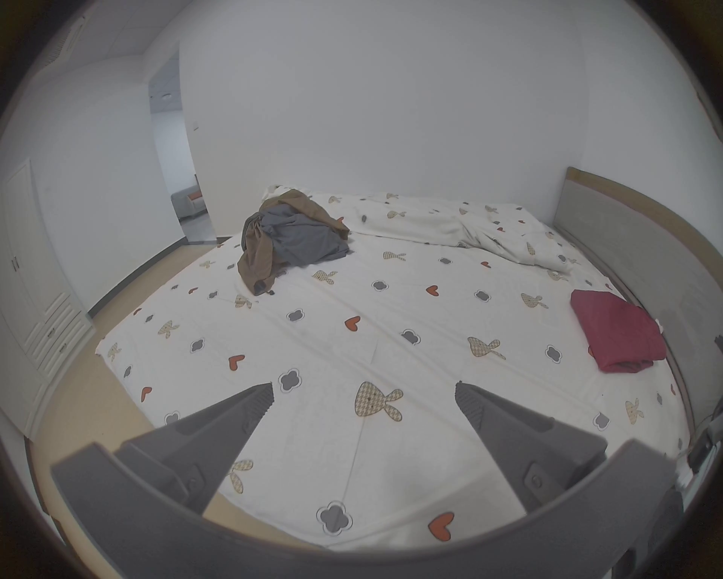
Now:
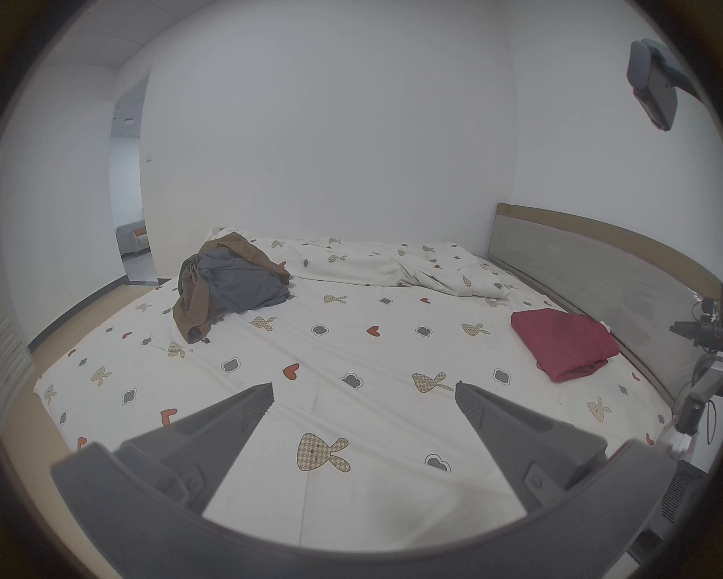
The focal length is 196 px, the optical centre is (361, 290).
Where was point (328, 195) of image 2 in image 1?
[385, 148]
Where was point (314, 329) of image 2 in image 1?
[374, 284]
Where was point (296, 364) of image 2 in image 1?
[357, 317]
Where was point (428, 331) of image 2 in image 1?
[487, 297]
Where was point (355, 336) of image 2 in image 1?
[414, 294]
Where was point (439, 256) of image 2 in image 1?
[502, 218]
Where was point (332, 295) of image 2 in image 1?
[391, 252]
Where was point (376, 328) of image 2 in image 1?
[435, 288]
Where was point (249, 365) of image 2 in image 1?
[312, 315]
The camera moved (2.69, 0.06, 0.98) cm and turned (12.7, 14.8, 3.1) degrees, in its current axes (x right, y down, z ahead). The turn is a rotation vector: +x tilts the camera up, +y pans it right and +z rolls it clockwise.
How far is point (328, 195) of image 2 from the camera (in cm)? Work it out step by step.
Match in image 1: (385, 148)
Lens distortion: too large to triangulate
Estimated depth ≈ 116.5 cm
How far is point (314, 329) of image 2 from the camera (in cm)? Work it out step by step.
Match in image 1: (374, 284)
Lens distortion: small
Without the rotation = (374, 284) rotated by (-12.7, -14.8, -3.1) degrees = (323, 329)
Shift in x = 323 - 314 = 9 px, too small to triangulate
Estimated depth ≈ 52.0 cm
